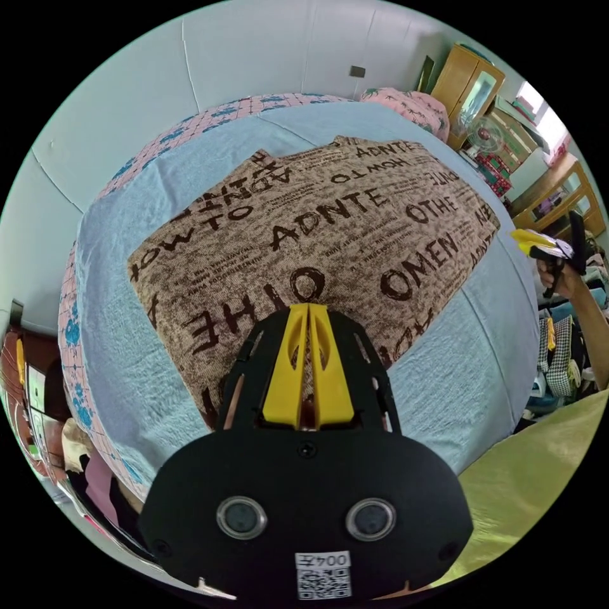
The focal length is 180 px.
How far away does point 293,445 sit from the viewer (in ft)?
0.156

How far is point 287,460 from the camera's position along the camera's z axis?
0.143 feet

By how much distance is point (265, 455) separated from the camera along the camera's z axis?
0.045 m
